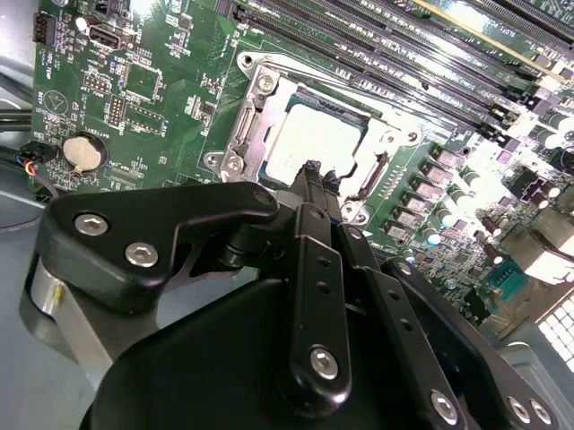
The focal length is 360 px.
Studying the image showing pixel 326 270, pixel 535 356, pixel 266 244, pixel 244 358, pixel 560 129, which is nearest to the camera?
pixel 244 358

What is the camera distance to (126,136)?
19.2 centimetres

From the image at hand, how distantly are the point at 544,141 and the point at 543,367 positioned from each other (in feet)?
0.410

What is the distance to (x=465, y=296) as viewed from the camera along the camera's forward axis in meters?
0.247

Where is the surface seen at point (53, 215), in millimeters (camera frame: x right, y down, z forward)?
(-45, 0, 68)

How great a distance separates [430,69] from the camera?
0.559 feet

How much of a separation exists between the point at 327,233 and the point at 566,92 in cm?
15.9

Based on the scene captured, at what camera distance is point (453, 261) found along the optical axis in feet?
0.761

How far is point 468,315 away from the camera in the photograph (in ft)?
0.820

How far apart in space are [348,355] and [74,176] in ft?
0.643

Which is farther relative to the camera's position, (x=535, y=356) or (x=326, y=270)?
(x=535, y=356)

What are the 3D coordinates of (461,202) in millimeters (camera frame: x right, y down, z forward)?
(99, -6, 200)

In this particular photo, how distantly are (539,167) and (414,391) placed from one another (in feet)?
0.615

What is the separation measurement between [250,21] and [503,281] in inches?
8.58

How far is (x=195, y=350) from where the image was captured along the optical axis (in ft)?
0.204

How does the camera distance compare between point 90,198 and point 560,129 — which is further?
point 560,129

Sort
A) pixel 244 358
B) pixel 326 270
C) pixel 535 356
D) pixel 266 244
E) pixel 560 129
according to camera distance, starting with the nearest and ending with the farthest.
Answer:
1. pixel 244 358
2. pixel 326 270
3. pixel 266 244
4. pixel 560 129
5. pixel 535 356

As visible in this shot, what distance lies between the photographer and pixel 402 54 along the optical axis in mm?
167

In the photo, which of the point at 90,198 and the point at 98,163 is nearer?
the point at 90,198

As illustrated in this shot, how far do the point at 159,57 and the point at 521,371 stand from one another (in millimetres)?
253

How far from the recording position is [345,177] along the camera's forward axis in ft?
0.636

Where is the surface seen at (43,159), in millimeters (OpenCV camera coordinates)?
(-129, -28, 188)

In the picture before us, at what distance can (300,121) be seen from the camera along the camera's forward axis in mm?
178
